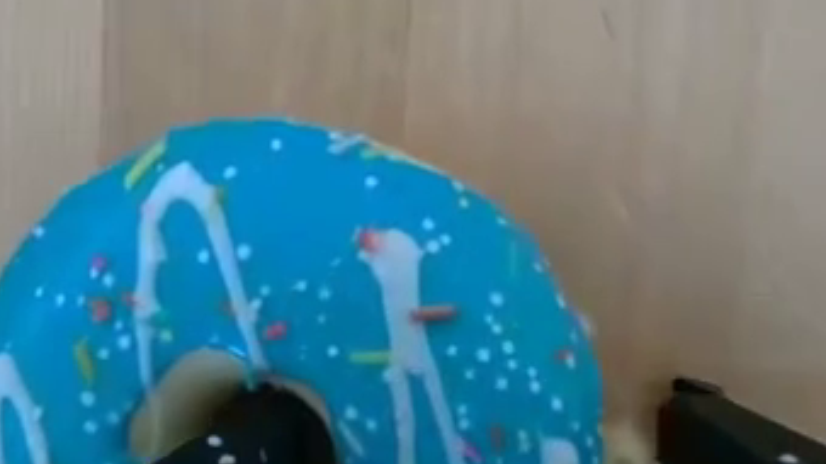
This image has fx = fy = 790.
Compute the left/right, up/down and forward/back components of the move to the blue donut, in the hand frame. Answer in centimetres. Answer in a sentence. It needs 2.5 centimeters left, 2.8 centimeters up and 1.4 centimeters back.
